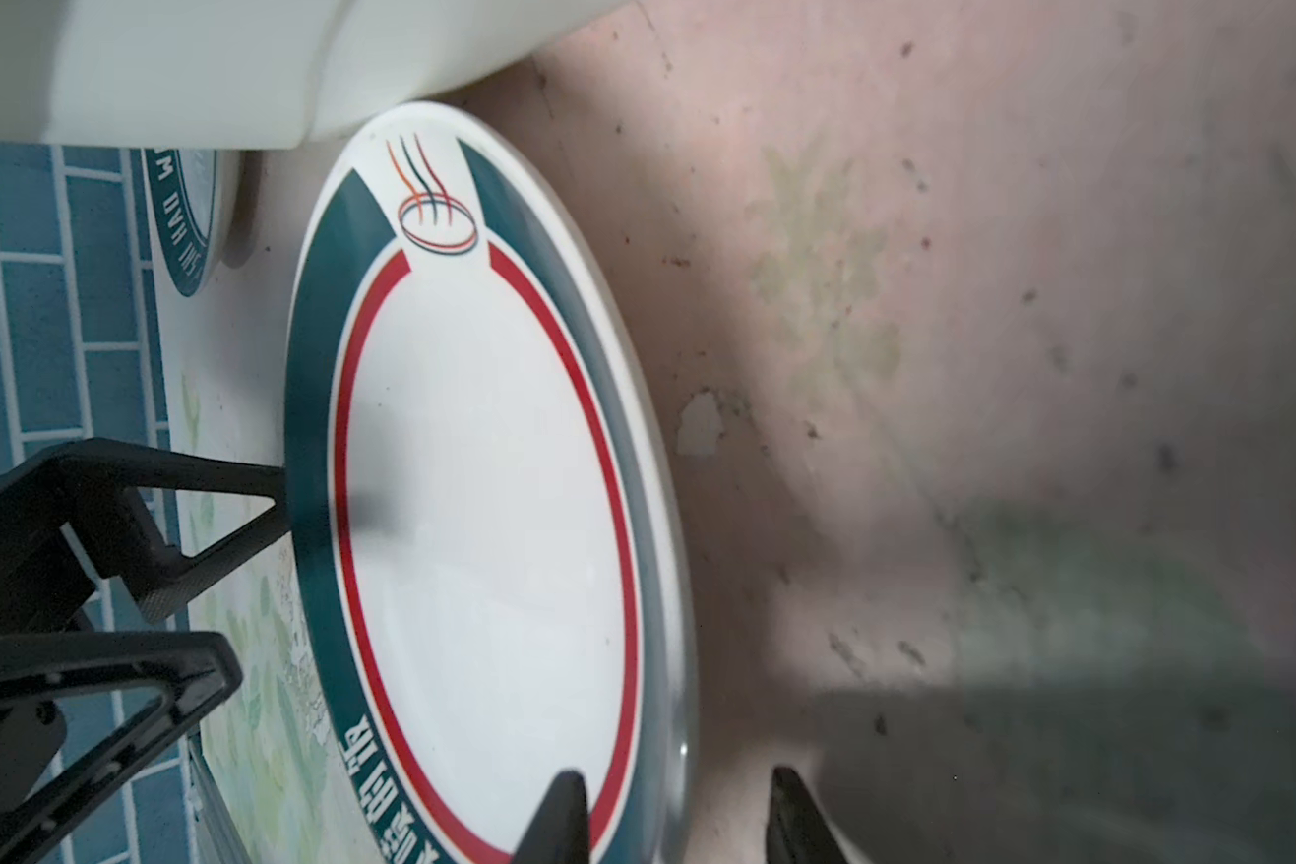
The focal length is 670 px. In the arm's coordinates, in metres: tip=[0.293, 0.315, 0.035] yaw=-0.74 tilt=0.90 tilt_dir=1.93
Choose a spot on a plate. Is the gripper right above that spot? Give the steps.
Plate: at (482, 505)
Where the gripper would land: (750, 742)
Gap right in the image ≈ -0.070 m
Gap up in the image ≈ 0.027 m
Image right, in the arm's axes = (cos(yaw), sin(yaw)) = (cos(-0.74), sin(-0.74)) = (0.738, -0.674)
Image up, in the arm's axes = (-sin(yaw), cos(yaw)) = (0.674, 0.738)
Move = gap right · image right + gap up · image up = -0.070 · (0.738, -0.674) + 0.027 · (0.674, 0.738) = (-0.033, 0.067) m
New position = tip + move = (0.293, 0.315) + (-0.033, 0.067) = (0.260, 0.382) m
Length of the move = √((-0.033)² + 0.067²) = 0.075 m
Lined up (within 0.02 m)? 0.075 ≥ 0.02, so no
